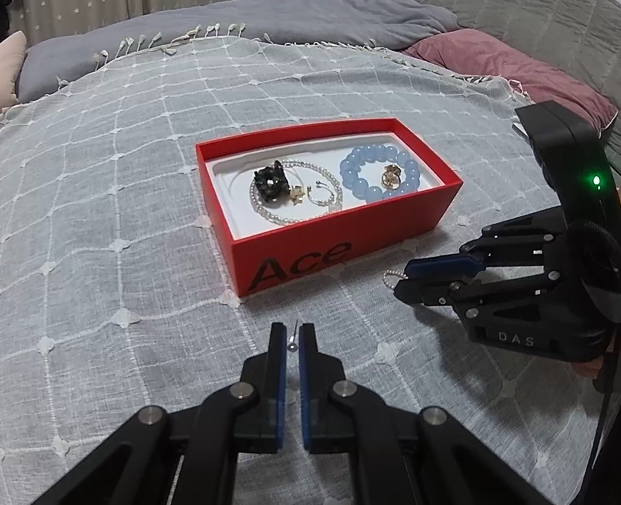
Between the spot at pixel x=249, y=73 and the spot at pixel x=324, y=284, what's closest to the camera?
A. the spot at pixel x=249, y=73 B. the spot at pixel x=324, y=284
B
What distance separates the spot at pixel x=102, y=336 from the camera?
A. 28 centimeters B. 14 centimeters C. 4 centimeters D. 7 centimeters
B
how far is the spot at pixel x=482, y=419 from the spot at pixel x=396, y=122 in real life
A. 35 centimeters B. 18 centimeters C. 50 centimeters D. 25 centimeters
D
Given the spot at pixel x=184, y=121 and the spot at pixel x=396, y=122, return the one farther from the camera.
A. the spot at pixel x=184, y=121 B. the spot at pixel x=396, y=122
A
